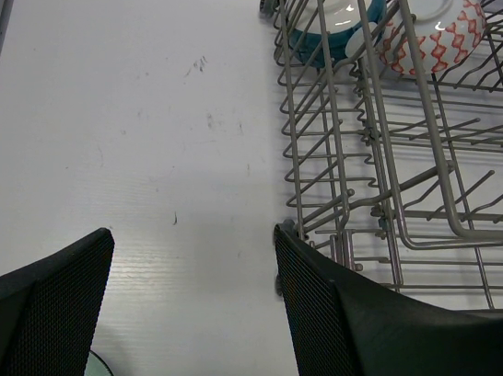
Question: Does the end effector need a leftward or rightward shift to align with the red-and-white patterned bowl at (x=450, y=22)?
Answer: right

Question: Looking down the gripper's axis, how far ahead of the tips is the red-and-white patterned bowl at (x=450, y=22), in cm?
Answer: approx. 31.9 centimeters

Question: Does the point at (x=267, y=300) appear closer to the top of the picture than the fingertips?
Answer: no

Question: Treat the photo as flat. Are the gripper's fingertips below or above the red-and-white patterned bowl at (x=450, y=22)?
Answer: below

